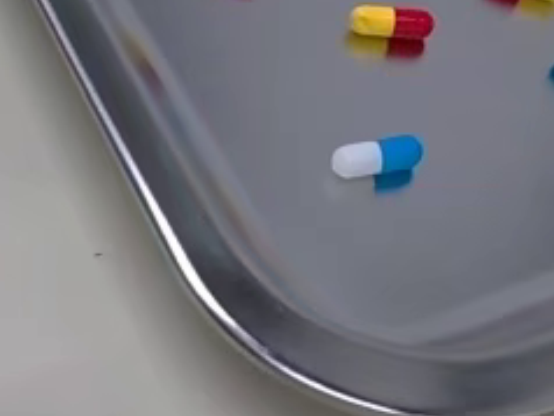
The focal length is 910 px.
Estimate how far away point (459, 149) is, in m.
0.205
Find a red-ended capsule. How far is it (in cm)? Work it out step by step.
Position in the image: (403, 22)
Edges: (352, 19), (433, 24)
Size in pixels = √((433 − 352)² + (24 − 19)²) = 81 px
Physical size ≈ 2.0 cm
Distance from the camera = focal length × physical size ÷ size in pixels = 910 × 2.0 ÷ 81 = 22.5 cm
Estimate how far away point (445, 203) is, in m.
0.194
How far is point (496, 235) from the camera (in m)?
0.190
